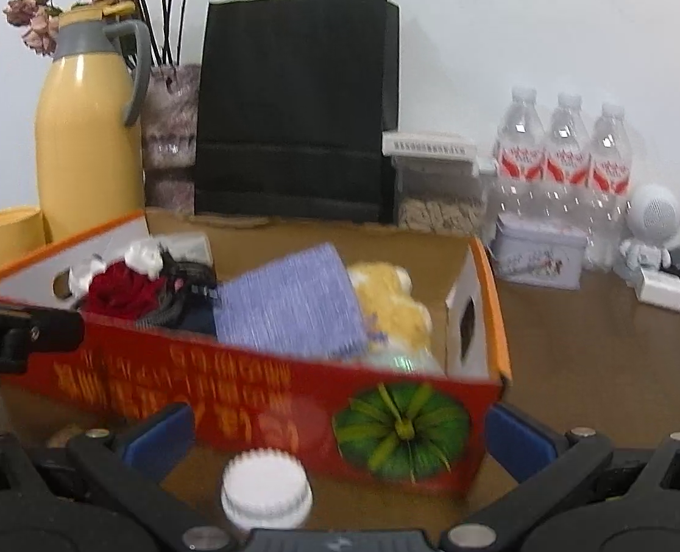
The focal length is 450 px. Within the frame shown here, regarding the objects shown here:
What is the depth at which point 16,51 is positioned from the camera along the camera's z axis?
726 millimetres

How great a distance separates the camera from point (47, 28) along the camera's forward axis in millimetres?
444

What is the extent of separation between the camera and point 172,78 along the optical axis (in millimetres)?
537

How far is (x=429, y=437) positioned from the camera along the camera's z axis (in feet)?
0.587

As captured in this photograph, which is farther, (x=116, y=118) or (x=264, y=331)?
(x=116, y=118)

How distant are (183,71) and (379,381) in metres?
0.533

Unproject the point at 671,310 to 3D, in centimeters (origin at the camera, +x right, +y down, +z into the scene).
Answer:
(37.6, 3.5, 41.4)

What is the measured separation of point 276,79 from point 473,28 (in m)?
0.271

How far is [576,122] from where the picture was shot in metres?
0.503

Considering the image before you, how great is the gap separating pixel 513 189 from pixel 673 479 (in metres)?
0.507

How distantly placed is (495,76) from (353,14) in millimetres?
209

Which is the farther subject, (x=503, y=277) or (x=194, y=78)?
(x=194, y=78)

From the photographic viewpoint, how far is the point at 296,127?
524 millimetres

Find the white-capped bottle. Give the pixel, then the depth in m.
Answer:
[267,493], 0.173 m

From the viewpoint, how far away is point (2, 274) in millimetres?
258

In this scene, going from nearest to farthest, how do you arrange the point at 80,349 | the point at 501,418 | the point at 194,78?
the point at 501,418 < the point at 80,349 < the point at 194,78

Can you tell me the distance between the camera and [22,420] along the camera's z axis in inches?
8.53

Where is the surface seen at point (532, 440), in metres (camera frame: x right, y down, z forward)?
(0.049, 0.041, 0.102)
